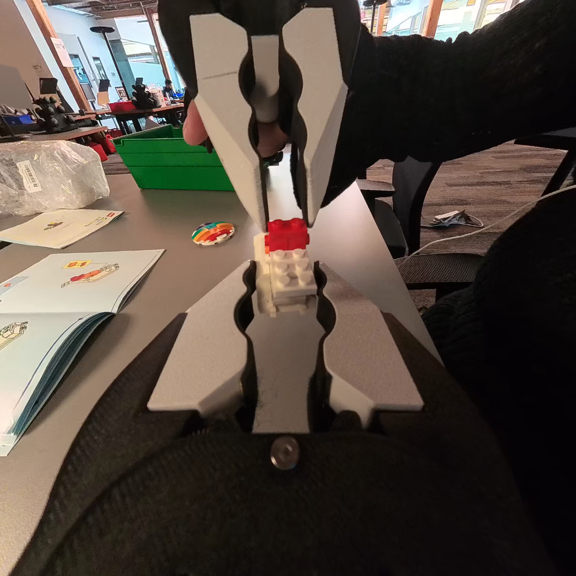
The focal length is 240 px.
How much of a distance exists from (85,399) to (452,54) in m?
0.429

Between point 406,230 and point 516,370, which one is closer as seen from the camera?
point 516,370

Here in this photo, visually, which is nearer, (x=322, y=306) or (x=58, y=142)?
(x=322, y=306)

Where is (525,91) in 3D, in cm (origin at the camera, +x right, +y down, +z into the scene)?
(21.5, -17.8, 21.8)

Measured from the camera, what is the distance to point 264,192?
4.09 inches

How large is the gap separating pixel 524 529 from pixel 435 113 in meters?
0.307

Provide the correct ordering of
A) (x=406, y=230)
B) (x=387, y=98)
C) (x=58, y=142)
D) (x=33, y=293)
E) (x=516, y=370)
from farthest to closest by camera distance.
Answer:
(x=406, y=230), (x=58, y=142), (x=33, y=293), (x=387, y=98), (x=516, y=370)

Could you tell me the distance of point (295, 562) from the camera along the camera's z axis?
38 millimetres

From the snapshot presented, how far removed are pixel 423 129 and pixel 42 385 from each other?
402 mm

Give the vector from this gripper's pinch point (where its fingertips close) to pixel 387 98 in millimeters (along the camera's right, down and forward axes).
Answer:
(91, -159, 70)

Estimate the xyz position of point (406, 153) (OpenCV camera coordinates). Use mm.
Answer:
(134, -153, 274)

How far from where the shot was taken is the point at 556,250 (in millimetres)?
169

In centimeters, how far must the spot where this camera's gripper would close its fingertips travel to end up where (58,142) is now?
57.4

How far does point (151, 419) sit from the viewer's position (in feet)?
0.196

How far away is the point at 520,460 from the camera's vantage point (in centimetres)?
15.9

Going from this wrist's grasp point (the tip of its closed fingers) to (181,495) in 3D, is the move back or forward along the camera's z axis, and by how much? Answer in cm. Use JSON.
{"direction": "back", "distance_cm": 10.8}

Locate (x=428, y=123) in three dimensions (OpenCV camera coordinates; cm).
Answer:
(14.1, -16.6, 24.3)

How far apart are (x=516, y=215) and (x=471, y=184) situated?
77.7 centimetres

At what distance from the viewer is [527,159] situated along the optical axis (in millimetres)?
2980

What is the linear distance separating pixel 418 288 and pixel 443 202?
7.478ft

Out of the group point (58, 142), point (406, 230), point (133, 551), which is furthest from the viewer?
point (406, 230)

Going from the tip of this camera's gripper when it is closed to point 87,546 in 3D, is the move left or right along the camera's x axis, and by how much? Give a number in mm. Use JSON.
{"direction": "left", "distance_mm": 32}

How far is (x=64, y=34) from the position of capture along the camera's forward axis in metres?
4.759

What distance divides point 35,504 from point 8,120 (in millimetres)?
4842

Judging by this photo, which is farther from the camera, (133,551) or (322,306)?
(322,306)

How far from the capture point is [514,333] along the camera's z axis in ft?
0.594

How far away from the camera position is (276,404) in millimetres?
171
